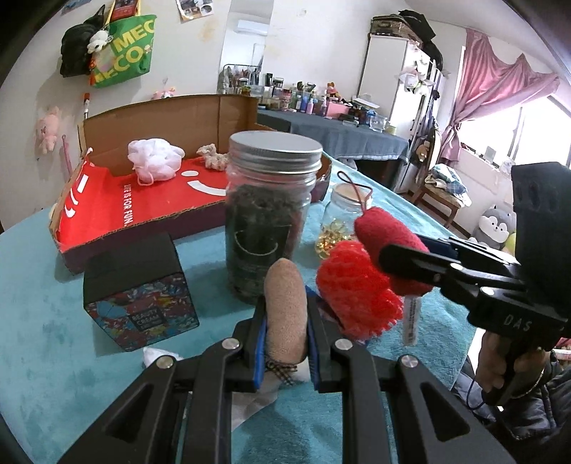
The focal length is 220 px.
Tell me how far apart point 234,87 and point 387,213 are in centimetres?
145.2

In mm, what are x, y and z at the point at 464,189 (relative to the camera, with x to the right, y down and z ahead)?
(1633, -532, 1456)

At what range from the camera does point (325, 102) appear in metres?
1.261

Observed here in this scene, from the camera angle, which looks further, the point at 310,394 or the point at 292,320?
the point at 310,394

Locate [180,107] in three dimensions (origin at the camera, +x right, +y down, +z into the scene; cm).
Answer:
(-20.2, -26.8, 31.9)

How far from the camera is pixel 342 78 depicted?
4.730ft

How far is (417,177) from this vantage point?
1.821 m

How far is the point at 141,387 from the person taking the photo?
1.99 inches

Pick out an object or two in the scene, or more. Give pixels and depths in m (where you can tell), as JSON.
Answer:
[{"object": "black patterned box", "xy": [139, 296], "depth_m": 0.100}, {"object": "red plush toy", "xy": [360, 285], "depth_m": 0.143}, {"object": "teal-covered tabletop", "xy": [53, 321]}, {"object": "dark-filled jar", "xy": [268, 213], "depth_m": 0.125}, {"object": "open cardboard box", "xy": [142, 199], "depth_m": 0.269}, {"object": "white mesh puff", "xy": [153, 159]}]

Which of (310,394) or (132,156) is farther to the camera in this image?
(132,156)

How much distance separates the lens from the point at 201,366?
65mm

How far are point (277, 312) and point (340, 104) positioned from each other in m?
1.659

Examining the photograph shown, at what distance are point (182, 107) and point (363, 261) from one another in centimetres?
41.5

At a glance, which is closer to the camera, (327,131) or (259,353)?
(259,353)

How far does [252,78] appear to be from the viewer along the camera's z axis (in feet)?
3.662

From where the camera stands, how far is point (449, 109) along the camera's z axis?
1.628 meters

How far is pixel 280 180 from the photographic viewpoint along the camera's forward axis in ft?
0.365

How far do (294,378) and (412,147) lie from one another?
226.7 cm
